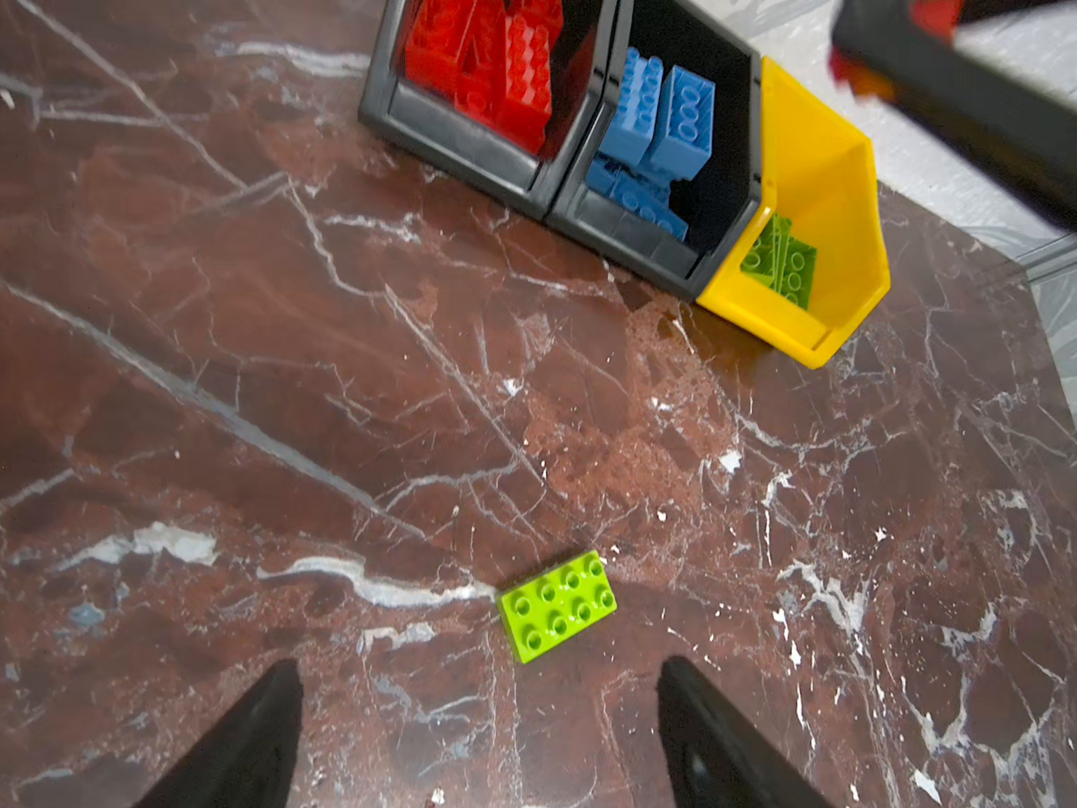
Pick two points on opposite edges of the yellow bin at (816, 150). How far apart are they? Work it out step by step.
Real size ≈ 18.1 cm
Edge pixels: (778, 347), (841, 117)
Size in the image = √((841 - 778)² + (347 - 117)²) = 238 px
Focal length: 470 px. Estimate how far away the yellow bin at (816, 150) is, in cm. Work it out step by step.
Distance from the camera = focal length × real size / size in the image = 470 × 18.1 / 238 = 35.7 cm
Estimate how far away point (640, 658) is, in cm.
26.7
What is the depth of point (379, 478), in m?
0.24
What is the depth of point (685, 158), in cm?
29.5
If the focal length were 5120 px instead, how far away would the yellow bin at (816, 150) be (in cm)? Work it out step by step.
Distance from the camera = focal length × real size / size in the image = 5120 × 18.1 / 238 = 389.4 cm
